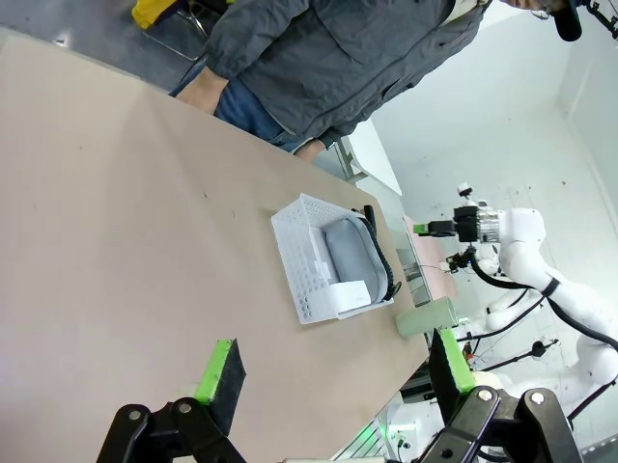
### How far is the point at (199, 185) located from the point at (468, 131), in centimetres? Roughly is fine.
The distance is about 317 centimeters.

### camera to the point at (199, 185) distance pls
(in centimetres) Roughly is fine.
The camera is 48 centimeters from the point at (199, 185).

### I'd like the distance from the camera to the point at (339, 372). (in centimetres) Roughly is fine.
Depth: 60 centimeters.

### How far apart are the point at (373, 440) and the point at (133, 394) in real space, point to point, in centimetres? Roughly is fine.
It's about 79 centimeters.

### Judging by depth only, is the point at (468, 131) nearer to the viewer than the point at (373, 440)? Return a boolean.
False

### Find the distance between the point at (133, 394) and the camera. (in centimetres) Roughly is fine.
Estimated at 28 centimeters.

